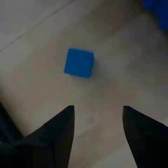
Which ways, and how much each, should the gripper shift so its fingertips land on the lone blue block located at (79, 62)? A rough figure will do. You'd move 18 millimetres left, 23 millimetres up and 64 millimetres forward.
